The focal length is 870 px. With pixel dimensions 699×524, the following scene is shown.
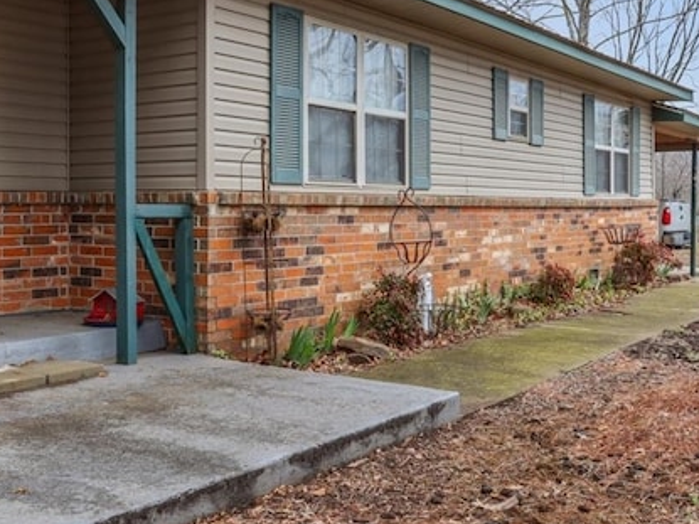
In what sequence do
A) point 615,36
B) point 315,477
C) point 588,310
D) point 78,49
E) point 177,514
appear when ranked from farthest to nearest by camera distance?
point 615,36, point 588,310, point 78,49, point 315,477, point 177,514

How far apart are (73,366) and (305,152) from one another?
253cm

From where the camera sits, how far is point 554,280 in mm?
9795

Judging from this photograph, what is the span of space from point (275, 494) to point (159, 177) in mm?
2978

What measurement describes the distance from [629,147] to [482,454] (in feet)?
31.5

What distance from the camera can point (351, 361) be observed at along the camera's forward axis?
6.52 metres

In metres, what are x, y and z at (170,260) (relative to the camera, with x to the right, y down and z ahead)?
(-1.18, -0.01, 5.74)

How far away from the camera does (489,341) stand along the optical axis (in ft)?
24.9

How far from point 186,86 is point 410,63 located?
2711 millimetres

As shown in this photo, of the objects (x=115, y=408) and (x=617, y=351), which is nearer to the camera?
(x=115, y=408)

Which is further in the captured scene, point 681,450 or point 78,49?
point 78,49

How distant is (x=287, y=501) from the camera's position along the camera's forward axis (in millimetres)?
3359

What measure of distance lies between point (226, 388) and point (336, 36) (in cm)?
333

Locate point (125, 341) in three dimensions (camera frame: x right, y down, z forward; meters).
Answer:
(-1.32, 0.47, 5.14)

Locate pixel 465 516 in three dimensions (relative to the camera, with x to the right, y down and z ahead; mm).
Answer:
(428, 938, 3293)

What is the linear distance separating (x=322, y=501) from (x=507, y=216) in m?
6.50

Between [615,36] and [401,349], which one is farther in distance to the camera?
[615,36]

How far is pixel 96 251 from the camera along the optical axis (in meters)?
6.03

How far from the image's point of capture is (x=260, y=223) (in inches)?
232

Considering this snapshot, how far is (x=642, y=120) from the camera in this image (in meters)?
13.2

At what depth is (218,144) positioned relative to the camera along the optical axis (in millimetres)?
5689

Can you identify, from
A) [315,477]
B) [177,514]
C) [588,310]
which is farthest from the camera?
[588,310]

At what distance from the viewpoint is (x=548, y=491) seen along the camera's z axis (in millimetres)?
3610
